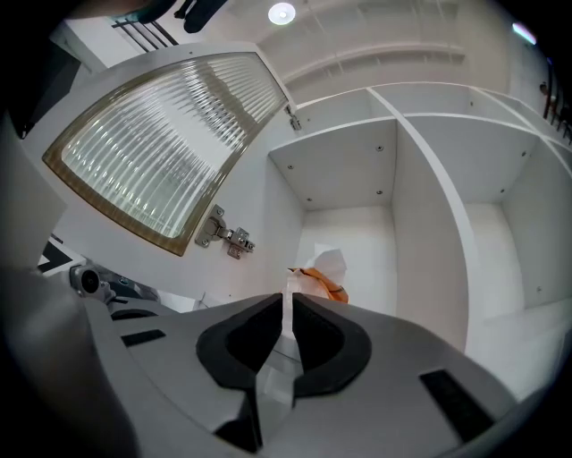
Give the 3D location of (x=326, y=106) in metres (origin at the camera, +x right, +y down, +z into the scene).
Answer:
(0.140, -0.439, 0.381)

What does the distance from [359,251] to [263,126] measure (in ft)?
1.27

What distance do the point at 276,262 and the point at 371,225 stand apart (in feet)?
0.88

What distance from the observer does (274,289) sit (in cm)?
29.9

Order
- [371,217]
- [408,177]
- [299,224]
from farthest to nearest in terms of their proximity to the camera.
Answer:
1. [299,224]
2. [371,217]
3. [408,177]

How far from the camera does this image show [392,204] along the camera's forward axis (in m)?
0.30

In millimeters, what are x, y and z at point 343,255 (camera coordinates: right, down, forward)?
(145, 71, 334)

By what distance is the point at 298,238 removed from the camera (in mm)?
410

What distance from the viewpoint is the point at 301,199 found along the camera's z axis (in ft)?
1.37

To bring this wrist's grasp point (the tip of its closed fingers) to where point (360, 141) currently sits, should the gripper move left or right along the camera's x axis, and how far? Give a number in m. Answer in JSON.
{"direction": "right", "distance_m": 0.144}

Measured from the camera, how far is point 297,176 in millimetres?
335

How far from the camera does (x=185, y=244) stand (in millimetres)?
144

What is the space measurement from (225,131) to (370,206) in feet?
1.29

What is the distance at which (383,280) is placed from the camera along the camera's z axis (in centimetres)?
25.8

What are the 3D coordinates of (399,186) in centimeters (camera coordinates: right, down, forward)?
(22.6, -8.4, 22.0)

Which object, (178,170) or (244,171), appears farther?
(244,171)

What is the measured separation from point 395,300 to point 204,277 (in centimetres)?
36.4

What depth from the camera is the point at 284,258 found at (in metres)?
0.34

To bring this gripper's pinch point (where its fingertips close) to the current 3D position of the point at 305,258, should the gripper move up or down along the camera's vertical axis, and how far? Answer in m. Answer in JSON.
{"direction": "down", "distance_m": 0.034}

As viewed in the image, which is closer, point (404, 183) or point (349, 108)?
point (404, 183)

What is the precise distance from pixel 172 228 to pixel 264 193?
7.42 inches

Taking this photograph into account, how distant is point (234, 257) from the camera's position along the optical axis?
0.21 m

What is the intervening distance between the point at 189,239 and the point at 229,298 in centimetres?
11.3

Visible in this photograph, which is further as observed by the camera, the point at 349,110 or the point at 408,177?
the point at 349,110

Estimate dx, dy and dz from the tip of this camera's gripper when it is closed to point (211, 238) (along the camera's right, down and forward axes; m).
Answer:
(-0.101, -0.039, 0.068)

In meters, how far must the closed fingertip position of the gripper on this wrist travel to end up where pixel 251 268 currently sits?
0.15

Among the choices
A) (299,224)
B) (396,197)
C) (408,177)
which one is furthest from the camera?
(299,224)
